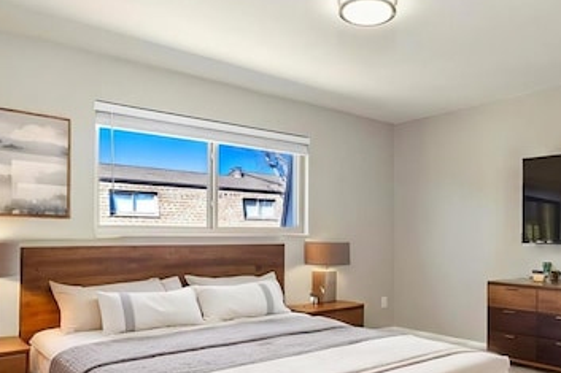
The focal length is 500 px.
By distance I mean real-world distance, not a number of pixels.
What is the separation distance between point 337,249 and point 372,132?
165cm

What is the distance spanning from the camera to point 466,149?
5062 mm

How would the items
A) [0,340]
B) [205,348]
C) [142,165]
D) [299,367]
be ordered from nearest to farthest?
[299,367] < [205,348] < [0,340] < [142,165]

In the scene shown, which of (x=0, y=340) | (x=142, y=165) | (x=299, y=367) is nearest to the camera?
(x=299, y=367)

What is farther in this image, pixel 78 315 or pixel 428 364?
pixel 78 315

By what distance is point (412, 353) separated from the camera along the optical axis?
2.52 meters

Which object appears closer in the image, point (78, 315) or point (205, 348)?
point (205, 348)

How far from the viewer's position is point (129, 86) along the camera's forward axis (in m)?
4.17

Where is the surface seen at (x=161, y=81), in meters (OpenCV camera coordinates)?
(-0.92, -0.82, 4.31)

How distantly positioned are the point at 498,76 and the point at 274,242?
248cm

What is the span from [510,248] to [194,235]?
2.95 meters

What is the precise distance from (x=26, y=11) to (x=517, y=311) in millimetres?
4127

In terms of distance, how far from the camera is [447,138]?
5269 mm

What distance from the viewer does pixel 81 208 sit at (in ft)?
12.8

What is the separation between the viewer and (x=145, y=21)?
3.44 m

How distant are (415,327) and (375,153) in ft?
6.77

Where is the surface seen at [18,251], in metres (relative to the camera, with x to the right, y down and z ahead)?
(-1.71, 0.45, 3.59)

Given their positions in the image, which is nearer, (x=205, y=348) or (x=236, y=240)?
(x=205, y=348)

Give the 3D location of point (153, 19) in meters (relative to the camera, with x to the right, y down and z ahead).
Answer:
(-0.76, -1.02, 3.41)

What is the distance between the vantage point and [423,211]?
5.44 m

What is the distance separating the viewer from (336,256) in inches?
185

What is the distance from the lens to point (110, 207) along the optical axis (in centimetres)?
413

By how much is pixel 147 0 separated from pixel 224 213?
2.02 meters
